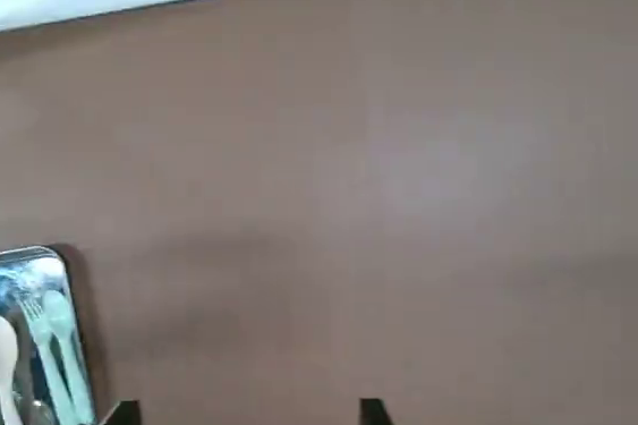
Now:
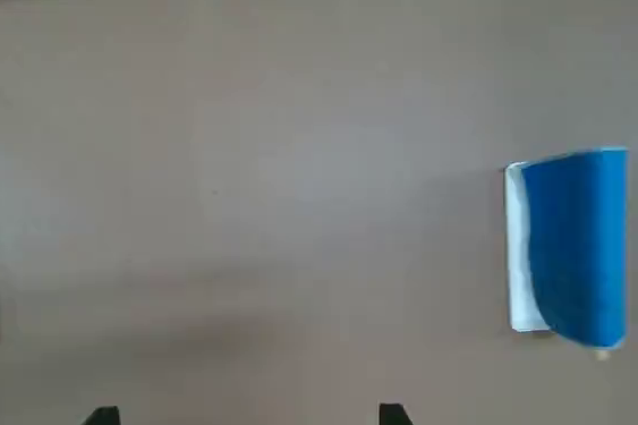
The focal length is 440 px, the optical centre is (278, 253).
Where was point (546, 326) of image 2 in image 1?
out of view
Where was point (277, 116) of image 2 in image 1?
[475, 161]
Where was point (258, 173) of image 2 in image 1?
[451, 237]
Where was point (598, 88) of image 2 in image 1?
out of view
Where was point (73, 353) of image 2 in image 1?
out of view
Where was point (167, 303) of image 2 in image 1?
[330, 403]
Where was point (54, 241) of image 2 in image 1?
[188, 328]
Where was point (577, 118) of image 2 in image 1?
out of view
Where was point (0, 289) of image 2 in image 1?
[122, 387]
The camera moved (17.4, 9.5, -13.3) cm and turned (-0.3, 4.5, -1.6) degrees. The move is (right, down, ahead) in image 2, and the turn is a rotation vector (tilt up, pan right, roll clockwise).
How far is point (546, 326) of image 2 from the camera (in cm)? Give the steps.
In image 1: out of view, so can't triangulate
Estimated depth ≈ 62.4 cm
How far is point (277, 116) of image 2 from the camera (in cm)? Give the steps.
In image 1: (475, 161)
Lens distortion: small
With the camera's turn undone = (475, 161) rotated by (0.3, -4.5, 1.6) degrees = (437, 166)
Disparity in x = 437 - 277 = 160 px
Pixels from centre = 437 - 278 = 159 px
Depth = (focal length * move right - pixels from centre * move ahead) / disparity = (440 * 17.4 - 159 * (-13.3)) / 160 = (7656 - (-2114.7)) / 160 = 9770.7 / 160 = 61.1 cm
